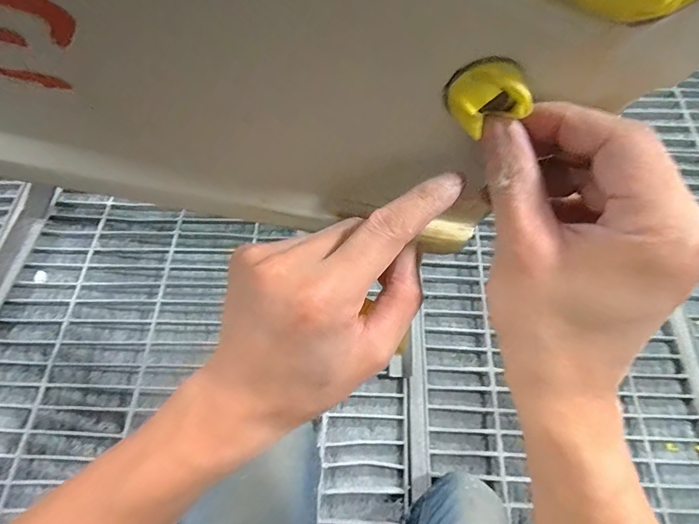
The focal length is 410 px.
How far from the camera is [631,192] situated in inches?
5.46

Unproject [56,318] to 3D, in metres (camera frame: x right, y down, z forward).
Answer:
(-0.647, 0.125, 0.906)

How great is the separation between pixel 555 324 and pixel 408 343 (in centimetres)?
67.9

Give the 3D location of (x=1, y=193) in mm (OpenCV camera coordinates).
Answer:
(-873, -172, 1029)

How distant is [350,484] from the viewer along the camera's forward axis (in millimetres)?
754

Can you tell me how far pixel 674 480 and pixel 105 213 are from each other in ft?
4.340

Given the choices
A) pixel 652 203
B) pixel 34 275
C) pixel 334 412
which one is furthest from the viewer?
pixel 34 275

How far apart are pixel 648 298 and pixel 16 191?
1.302m

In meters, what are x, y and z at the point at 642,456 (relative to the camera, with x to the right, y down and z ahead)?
(0.538, 0.358, 0.753)

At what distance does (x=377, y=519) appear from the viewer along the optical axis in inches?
28.58

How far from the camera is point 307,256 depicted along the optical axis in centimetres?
16.8

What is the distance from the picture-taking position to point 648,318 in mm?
144

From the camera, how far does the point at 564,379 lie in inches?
6.23

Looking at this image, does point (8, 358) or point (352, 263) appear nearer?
point (352, 263)

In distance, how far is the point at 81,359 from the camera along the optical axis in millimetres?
891

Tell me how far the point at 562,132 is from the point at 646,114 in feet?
4.161

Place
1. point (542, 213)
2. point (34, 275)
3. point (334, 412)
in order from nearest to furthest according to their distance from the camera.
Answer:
point (542, 213) → point (334, 412) → point (34, 275)

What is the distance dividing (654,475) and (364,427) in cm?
53.2

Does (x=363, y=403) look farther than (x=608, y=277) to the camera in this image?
Yes

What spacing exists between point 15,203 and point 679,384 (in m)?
1.530

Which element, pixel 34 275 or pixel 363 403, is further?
pixel 34 275

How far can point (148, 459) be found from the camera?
189 mm

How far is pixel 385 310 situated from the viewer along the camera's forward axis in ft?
0.628
